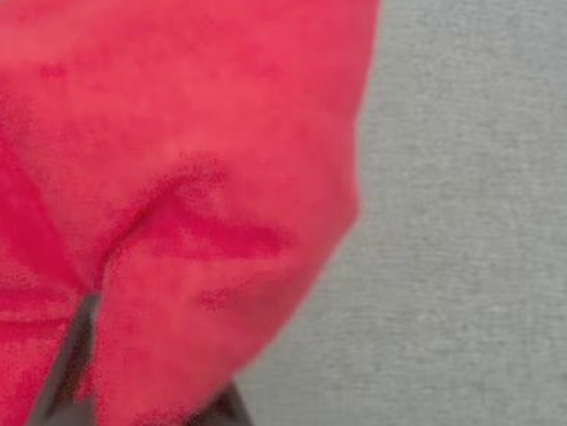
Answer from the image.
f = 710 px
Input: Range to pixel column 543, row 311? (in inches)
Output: 9.6 inches.
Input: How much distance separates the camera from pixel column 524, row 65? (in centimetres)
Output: 28.1 centimetres.
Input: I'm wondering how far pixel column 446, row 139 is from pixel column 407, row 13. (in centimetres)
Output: 5.2 centimetres.
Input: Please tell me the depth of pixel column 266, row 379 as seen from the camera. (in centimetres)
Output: 20.5 centimetres.
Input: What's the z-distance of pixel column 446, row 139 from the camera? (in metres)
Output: 0.257 metres.
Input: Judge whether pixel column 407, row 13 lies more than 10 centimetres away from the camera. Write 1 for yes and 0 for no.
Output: 1
